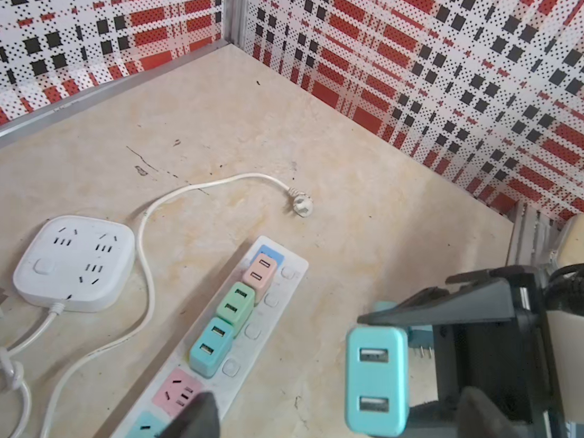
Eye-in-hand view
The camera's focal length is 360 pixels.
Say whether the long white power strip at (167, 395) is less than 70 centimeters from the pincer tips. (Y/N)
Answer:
Y.
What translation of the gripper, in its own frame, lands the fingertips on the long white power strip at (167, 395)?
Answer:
Left 16.2 centimeters, down 21.6 centimeters, forward 17.1 centimeters.
